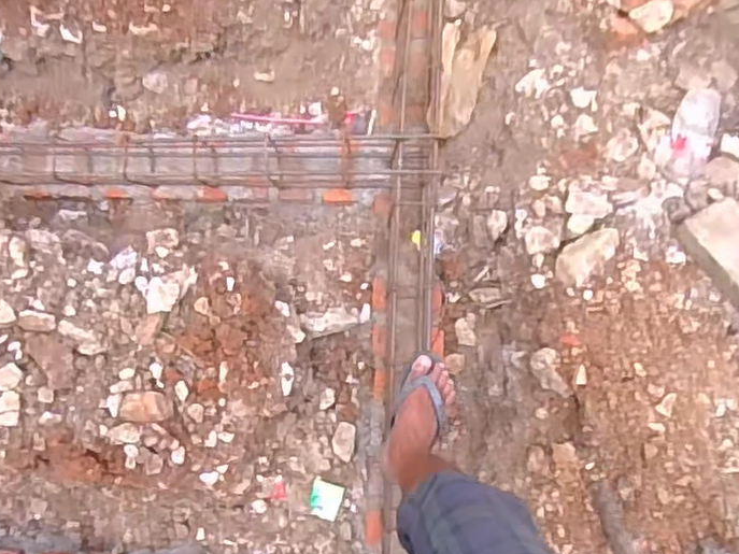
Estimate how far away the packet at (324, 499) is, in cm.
158.7
